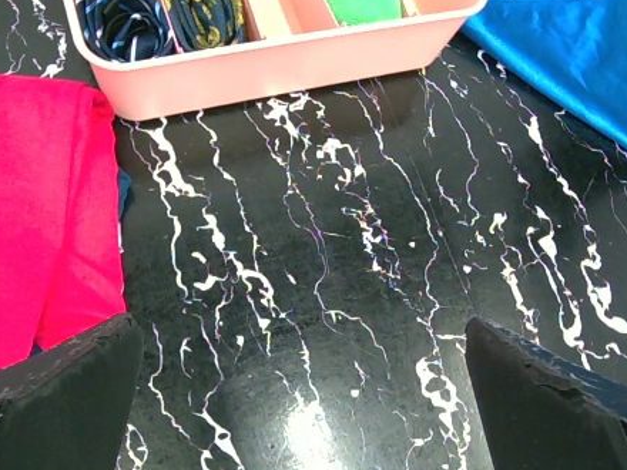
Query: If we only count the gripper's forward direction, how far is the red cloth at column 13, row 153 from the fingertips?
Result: 0.207 m
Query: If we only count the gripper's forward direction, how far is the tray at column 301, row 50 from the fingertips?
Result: 0.287 m
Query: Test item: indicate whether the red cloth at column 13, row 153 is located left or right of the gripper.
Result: Left
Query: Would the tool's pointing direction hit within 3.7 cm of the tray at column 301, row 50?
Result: No
